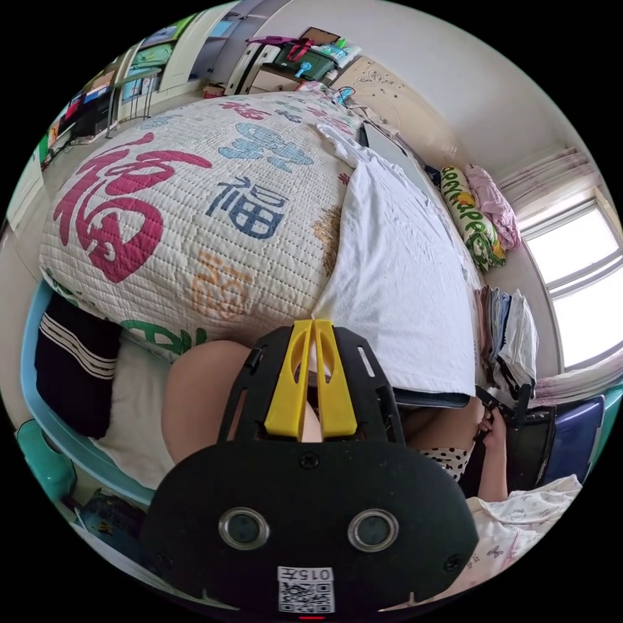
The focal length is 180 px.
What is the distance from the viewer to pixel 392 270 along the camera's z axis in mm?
368

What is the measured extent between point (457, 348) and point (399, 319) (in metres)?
0.326

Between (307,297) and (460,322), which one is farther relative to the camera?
(460,322)

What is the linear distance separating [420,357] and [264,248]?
363 millimetres

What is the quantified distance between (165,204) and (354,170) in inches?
21.65

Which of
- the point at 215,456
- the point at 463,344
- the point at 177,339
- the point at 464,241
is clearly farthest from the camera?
the point at 464,241

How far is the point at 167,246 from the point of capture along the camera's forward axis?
182mm

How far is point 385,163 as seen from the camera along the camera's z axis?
1.924ft

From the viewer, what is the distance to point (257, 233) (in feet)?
0.773

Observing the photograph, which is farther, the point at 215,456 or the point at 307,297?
the point at 307,297

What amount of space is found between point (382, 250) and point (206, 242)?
0.336 m

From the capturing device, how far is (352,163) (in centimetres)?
44.9

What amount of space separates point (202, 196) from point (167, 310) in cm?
18.1

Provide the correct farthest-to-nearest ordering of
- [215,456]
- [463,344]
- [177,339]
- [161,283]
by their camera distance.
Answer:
[463,344] → [177,339] → [161,283] → [215,456]

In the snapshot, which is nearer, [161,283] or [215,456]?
[215,456]

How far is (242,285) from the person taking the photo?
9.26 inches

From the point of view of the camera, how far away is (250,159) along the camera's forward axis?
0.907 feet

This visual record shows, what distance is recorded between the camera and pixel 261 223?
24.2cm

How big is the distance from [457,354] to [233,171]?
73.4 centimetres

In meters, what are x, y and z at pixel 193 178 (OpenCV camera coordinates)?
(-0.184, -0.215, 0.193)

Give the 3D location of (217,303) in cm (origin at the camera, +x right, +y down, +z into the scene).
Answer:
(-13.7, -2.1, 24.0)

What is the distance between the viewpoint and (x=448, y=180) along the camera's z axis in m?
1.580

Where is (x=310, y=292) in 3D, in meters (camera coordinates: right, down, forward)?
(-0.004, -0.039, 0.270)
